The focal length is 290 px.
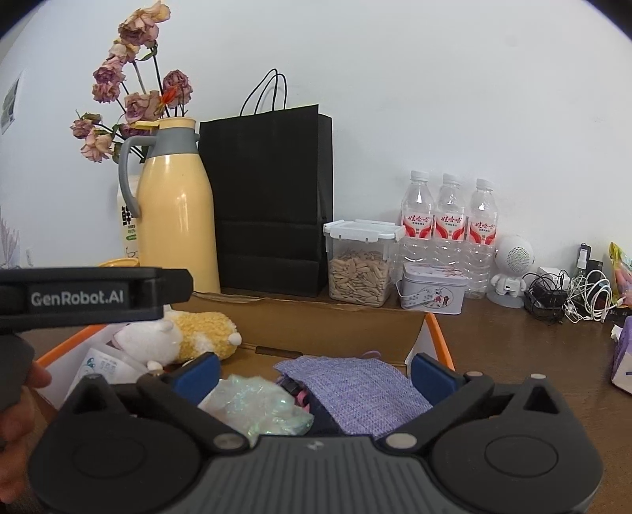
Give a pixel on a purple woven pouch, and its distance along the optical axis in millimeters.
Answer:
(356,388), 206 millimeters

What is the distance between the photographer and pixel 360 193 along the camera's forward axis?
55.0 cm

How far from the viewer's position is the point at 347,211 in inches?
22.37

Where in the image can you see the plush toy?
(182,336)

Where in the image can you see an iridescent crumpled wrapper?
(261, 407)

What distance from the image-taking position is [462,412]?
0.212 feet

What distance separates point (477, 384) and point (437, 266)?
17.04 inches

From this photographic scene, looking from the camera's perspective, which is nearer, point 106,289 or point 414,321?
point 106,289

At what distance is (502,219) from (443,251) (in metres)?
0.156

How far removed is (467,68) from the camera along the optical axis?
1.326ft

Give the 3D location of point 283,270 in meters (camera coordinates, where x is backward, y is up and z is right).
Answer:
(-0.513, 0.026, -0.057)

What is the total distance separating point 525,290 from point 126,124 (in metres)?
0.824

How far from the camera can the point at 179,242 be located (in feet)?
1.335

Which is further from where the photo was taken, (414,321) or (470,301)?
(470,301)

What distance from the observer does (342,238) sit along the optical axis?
44.4 centimetres

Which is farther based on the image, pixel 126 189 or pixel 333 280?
pixel 333 280

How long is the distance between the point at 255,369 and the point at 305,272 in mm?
231

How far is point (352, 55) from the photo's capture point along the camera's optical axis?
455 mm

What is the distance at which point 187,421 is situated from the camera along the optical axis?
0.201 ft

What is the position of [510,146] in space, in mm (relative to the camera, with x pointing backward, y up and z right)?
(-436, 273, 380)
